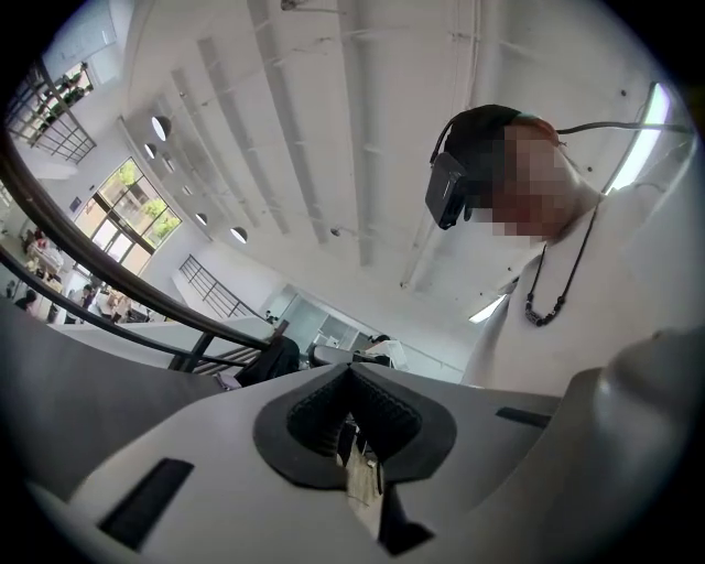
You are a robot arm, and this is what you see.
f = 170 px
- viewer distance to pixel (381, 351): 11 inches.
